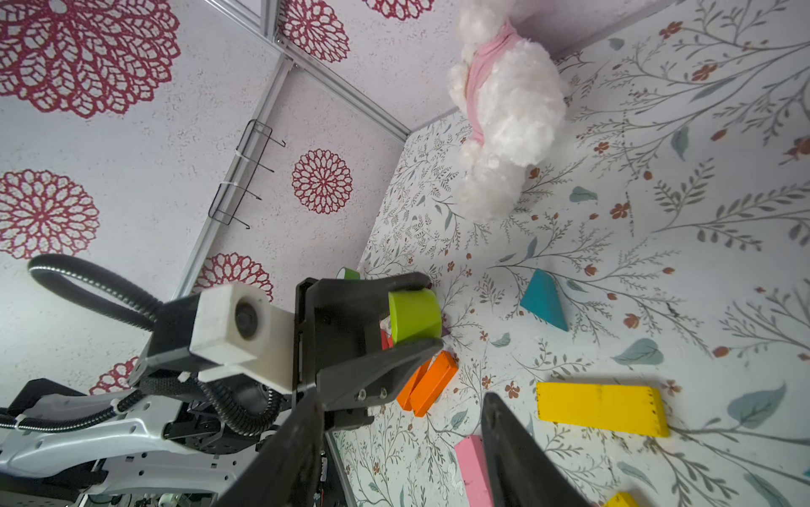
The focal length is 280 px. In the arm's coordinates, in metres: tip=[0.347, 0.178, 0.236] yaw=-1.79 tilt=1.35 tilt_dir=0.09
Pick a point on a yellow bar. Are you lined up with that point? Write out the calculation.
Yellow bar: pixel (625, 409)
Spot straight below the gripper: (665, 469)
Error right in the picture ≈ -0.002 m
Error up in the picture ≈ 0.033 m
Picture right, in the arm's axes = (cos(yaw), sin(yaw)) = (cos(-1.79), sin(-1.79)) = (-0.217, -0.976)
Picture up, in the arm's axes = (-sin(yaw), cos(yaw)) = (0.976, -0.217)
Move = error right × picture right + error up × picture up = -0.002 × (-0.217, -0.976) + 0.033 × (0.976, -0.217) = (0.033, -0.005) m
Goal = tip + move = (0.347, 0.178) + (0.033, -0.005) = (0.380, 0.173) m
Length of the move = √(0.033² + (-0.005)²) = 0.033 m
Lined up (within 0.02 m)? 0.033 ≥ 0.02, so no
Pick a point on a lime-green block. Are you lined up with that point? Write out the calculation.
Lime-green block: pixel (414, 309)
Spot straight below the gripper: (665, 469)
Error right in the picture ≈ -0.035 m
Error up in the picture ≈ 0.065 m
Picture right, in the arm's axes = (cos(yaw), sin(yaw)) = (cos(-1.79), sin(-1.79)) = (-0.217, -0.976)
Picture up, in the arm's axes = (-sin(yaw), cos(yaw)) = (0.976, -0.217)
Move = error right × picture right + error up × picture up = -0.035 × (-0.217, -0.976) + 0.065 × (0.976, -0.217) = (0.071, 0.020) m
Goal = tip + move = (0.347, 0.178) + (0.071, 0.020) = (0.418, 0.198) m
Length of the move = √(0.071² + 0.020²) = 0.074 m
Lined up (within 0.02 m)? 0.074 ≥ 0.02, so no
